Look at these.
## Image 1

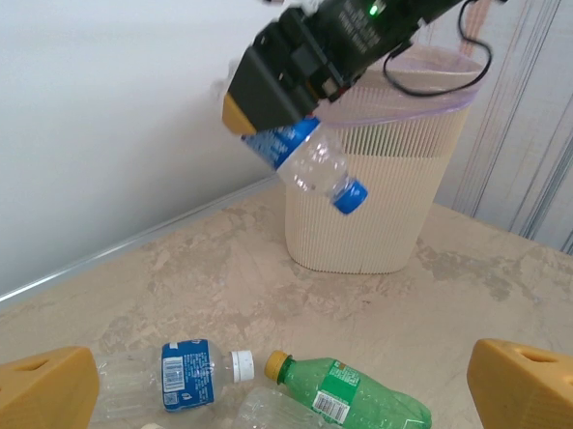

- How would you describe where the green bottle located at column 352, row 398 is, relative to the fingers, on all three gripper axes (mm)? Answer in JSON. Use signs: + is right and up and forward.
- {"right_mm": 67, "up_mm": -221, "forward_mm": 166}
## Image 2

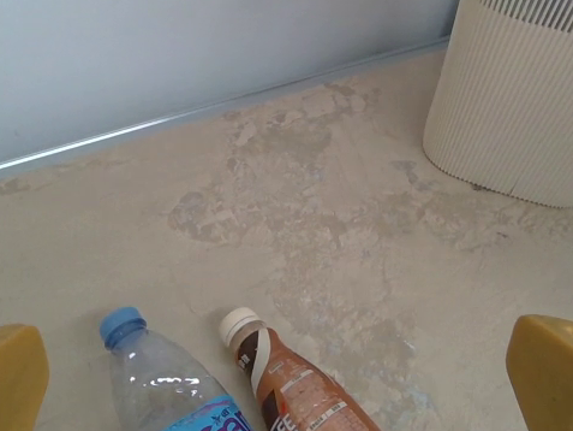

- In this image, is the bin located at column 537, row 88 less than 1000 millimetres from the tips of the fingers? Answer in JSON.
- {"result": true}
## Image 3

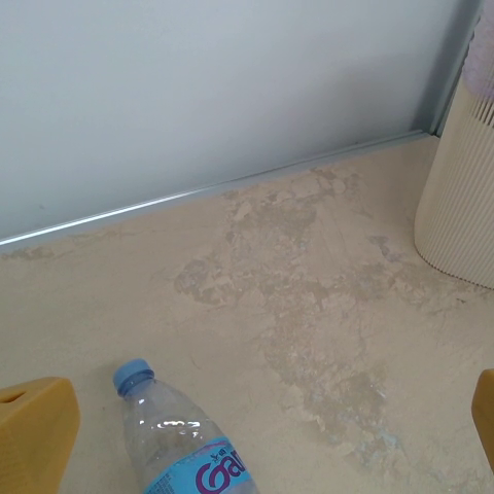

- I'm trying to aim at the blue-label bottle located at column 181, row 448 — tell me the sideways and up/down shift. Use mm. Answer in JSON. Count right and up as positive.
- {"right_mm": -64, "up_mm": -186}
